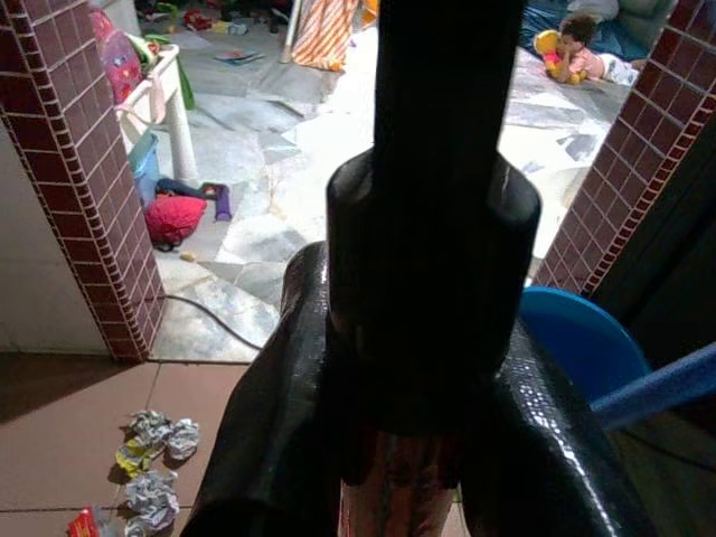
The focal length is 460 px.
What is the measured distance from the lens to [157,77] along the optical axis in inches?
39.78

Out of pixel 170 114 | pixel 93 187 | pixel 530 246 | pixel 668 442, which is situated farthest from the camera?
pixel 170 114

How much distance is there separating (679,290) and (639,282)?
6.5 cm

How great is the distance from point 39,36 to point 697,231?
0.992 m

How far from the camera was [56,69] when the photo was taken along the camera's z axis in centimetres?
56.0

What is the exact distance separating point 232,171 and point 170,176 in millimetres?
201

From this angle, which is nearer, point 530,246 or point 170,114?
point 530,246

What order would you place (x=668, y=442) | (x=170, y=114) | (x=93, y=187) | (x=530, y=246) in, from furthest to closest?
1. (x=170, y=114)
2. (x=668, y=442)
3. (x=93, y=187)
4. (x=530, y=246)

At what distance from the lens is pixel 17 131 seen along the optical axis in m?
0.576

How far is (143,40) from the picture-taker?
1.060 metres

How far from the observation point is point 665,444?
0.907m

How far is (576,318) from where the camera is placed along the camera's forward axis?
0.826m

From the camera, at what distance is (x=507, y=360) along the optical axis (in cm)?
6.6

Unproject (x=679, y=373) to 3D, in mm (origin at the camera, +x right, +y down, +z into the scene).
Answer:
(199, 66, 287)

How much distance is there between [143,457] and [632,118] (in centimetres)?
102.1

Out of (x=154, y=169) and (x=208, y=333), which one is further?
(x=154, y=169)

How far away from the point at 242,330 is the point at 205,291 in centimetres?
15.2

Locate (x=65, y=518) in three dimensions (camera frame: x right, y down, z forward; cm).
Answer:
(-45.8, 38.7, 70.5)

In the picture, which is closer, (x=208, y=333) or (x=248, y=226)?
(x=208, y=333)

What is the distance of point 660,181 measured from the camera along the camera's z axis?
73.4 cm

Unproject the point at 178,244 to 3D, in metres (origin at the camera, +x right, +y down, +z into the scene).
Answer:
(-0.475, -0.060, 1.179)

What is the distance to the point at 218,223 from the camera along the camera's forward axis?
126.6cm
